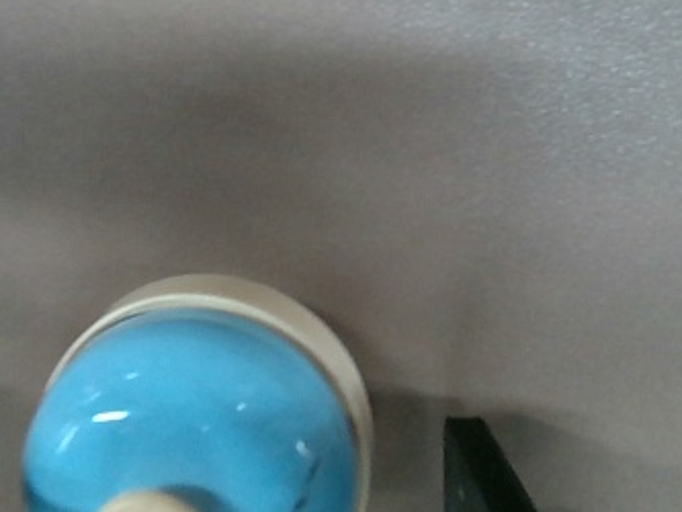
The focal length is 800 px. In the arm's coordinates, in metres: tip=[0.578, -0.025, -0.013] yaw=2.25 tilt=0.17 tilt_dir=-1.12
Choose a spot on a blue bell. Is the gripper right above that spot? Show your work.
Blue bell: pixel (195, 474)
Where the gripper would land: (210, 435)
Error right in the image ~ 0.007 m
Error up in the image ~ 0.014 m (measured in the arm's xy plane; from this camera angle, the point appears below the landing spot)
Image right, in the arm's axes = (cos(yaw), sin(yaw)) = (cos(2.25), sin(2.25)) = (-0.628, 0.778)
Image up, in the arm's axes = (-sin(yaw), cos(yaw)) = (-0.778, -0.628)
Move = error right * image right + error up * image up = 0.007 * (-0.628, 0.778) + 0.014 * (-0.778, -0.628) = (-0.015, -0.003) m
Goal = tip + move = (0.578, -0.025) + (-0.015, -0.003) = (0.563, -0.028) m
Length of the move = sqrt((-0.015)**2 + (-0.003)**2) = 0.015 m
Lined up (within 0.02 m)? 0.015 < 0.02, so yes
